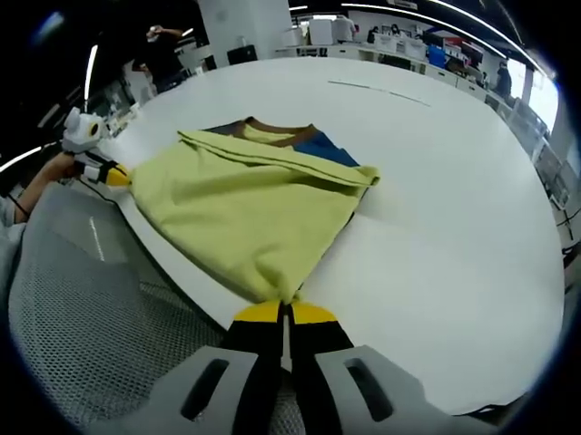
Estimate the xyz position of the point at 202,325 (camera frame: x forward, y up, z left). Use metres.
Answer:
(0.138, -0.094, 0.073)

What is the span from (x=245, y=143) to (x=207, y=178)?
0.08 m

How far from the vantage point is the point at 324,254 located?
152 mm

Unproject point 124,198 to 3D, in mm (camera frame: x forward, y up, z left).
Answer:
(259, 36, 298)

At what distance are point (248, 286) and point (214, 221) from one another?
0.251 feet

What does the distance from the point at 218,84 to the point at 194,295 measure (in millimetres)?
839

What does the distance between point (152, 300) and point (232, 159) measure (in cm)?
19.7

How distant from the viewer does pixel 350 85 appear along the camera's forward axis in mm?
406

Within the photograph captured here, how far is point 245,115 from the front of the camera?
349mm

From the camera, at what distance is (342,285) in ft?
0.45

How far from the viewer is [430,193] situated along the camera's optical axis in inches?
6.76

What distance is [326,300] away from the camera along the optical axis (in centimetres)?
13.1

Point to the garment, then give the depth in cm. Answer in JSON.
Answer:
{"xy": [254, 204], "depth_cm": 18.5}

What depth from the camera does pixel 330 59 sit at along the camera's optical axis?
2.398ft

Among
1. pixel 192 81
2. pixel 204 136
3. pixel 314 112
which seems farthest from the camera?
pixel 192 81

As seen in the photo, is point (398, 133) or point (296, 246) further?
point (398, 133)

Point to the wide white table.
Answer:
[454, 208]

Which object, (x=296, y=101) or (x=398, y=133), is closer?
(x=398, y=133)

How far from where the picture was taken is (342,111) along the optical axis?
305 mm
